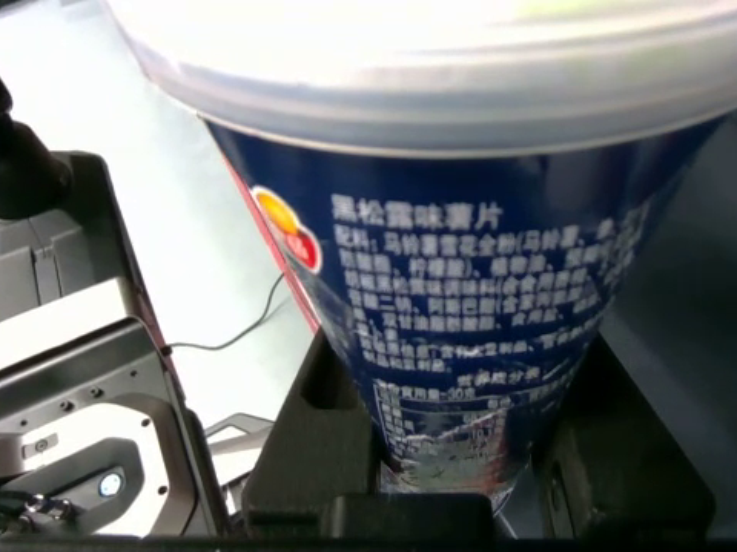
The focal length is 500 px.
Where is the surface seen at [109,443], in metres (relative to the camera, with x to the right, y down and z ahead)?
(-0.205, 0.134, 0.418)

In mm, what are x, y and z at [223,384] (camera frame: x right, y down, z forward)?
(-320, 240, 1148)

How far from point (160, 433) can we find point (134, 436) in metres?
0.020

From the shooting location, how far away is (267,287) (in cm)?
120.0

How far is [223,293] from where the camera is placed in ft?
4.036

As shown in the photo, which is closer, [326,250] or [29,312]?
[326,250]

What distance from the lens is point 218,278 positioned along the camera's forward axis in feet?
4.117

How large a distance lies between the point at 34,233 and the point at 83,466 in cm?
24.9

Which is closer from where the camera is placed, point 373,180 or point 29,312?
point 373,180

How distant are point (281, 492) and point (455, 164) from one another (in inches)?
2.18

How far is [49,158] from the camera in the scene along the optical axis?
532 mm

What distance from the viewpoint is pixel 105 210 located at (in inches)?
21.58

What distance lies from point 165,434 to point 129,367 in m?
0.084

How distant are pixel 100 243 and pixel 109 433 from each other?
0.197 m

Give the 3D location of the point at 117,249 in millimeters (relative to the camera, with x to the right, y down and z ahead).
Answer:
(-247, -27, 517)

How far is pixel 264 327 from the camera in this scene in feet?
3.833

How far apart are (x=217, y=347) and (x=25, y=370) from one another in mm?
732

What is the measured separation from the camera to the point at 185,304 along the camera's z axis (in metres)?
1.254

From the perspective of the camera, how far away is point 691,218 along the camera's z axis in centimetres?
28.4

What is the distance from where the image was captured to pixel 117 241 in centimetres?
52.3
